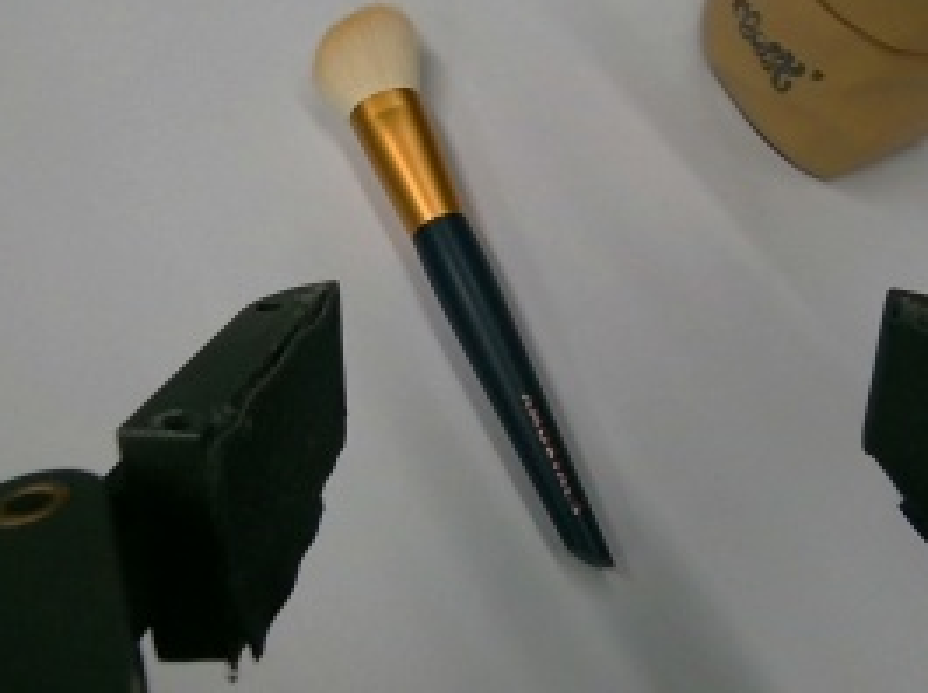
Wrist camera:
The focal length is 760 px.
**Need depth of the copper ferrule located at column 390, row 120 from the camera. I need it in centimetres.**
Approx. 22.0 centimetres

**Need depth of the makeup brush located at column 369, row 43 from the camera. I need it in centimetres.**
Approx. 22.6 centimetres

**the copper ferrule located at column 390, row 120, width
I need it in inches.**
Approx. 0.7 inches

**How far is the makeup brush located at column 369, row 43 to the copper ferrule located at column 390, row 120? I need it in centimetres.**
Approx. 2.6 centimetres

